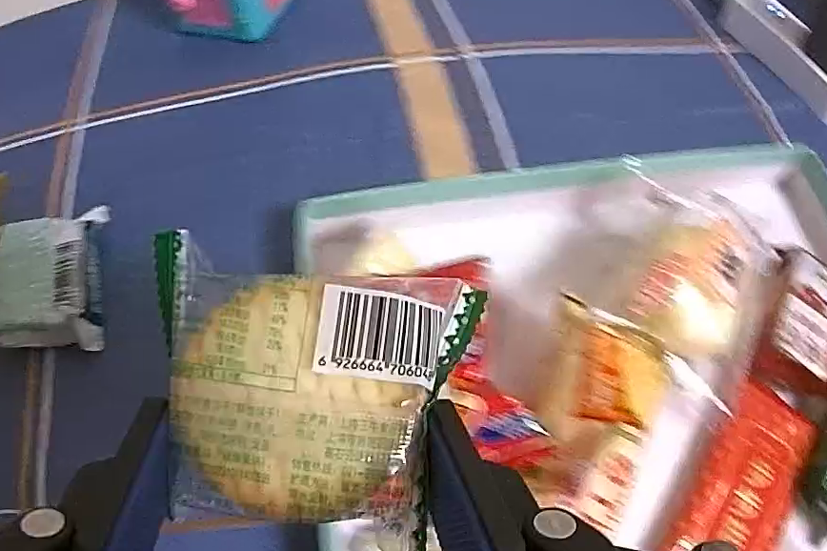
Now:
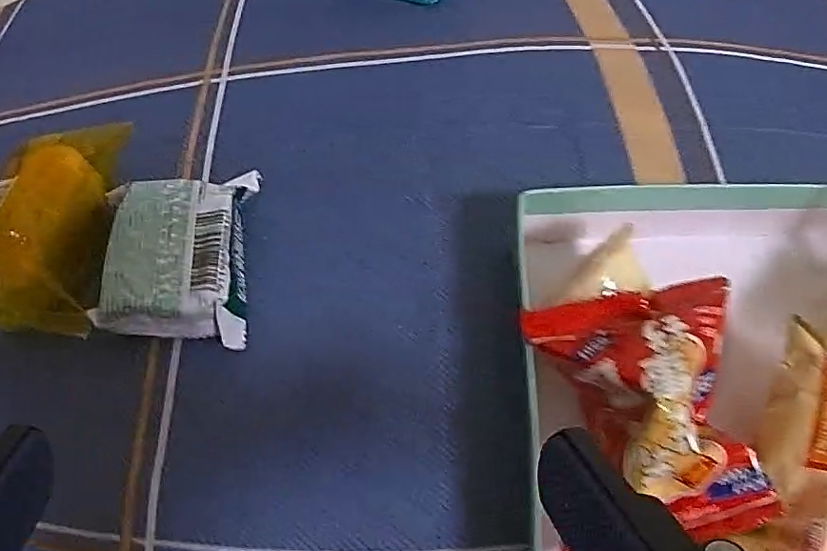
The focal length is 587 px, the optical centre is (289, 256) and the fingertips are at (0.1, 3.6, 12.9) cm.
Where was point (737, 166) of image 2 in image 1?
[533, 154]
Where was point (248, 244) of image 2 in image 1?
[103, 265]
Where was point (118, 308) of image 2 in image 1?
[1, 327]
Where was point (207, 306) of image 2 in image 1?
[66, 319]
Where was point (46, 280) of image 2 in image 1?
out of view
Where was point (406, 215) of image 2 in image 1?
[230, 229]
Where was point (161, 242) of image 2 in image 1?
[31, 271]
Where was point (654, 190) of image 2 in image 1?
[435, 185]
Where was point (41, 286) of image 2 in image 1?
out of view
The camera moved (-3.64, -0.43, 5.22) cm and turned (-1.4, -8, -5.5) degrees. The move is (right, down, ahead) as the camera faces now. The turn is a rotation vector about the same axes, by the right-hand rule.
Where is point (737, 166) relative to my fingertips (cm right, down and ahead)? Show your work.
Match in image 1: (533, 154)
Lens distortion: too large to triangulate
Depth ~ 20.7 cm
Right of the camera ~ 20.4 cm
Down from the camera ~ -4.1 cm
From the fingertips = (right, down, depth) - fingertips = (20.4, -4.1, 20.7) - (0.1, 3.6, 12.9) = (20.3, -7.7, 7.8) cm
Between the fingers? no
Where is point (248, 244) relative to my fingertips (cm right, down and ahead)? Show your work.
Match in image 1: (103, 265)
Lens distortion: too large to triangulate
Depth ~ 24.1 cm
Right of the camera = (x - centre x) * depth / focal length = (248 - 289) * 24.1 / 587 = -1.7 cm
Down from the camera = (y - centre y) * depth / focal length = (244 - 256) * 24.1 / 587 = -0.5 cm
From the fingertips = (right, down, depth) - fingertips = (-1.7, -0.5, 24.1) - (0.1, 3.6, 12.9) = (-1.8, -4.1, 11.2) cm
Between the fingers? no
